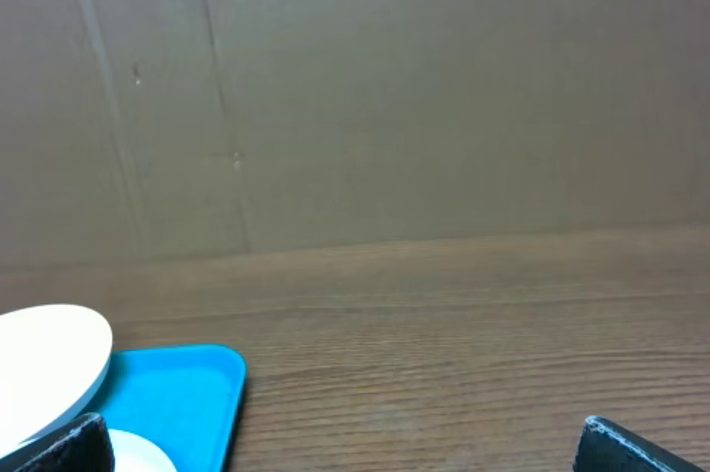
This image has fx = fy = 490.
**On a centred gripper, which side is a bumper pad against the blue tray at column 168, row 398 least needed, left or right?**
Right.

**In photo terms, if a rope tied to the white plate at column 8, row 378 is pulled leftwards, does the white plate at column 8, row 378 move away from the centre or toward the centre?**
Away from the centre.

